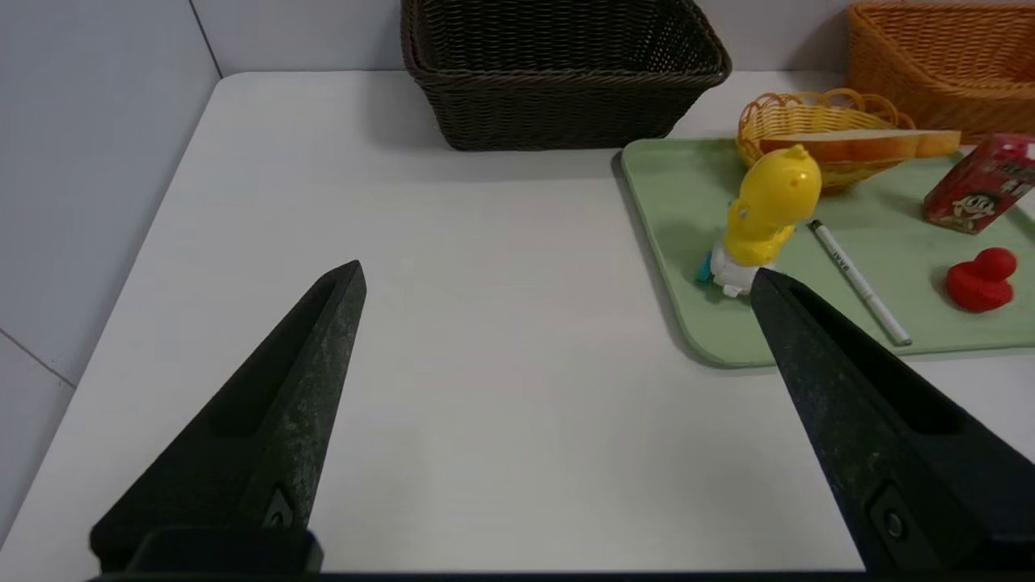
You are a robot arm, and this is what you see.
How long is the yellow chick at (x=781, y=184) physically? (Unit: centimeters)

Estimated 8.6 cm.

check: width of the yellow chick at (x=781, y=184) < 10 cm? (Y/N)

Y

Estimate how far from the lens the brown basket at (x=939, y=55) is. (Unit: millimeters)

It's roughly 645 mm from the lens.

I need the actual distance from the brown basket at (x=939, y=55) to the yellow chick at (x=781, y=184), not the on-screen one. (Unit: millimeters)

approx 512 mm

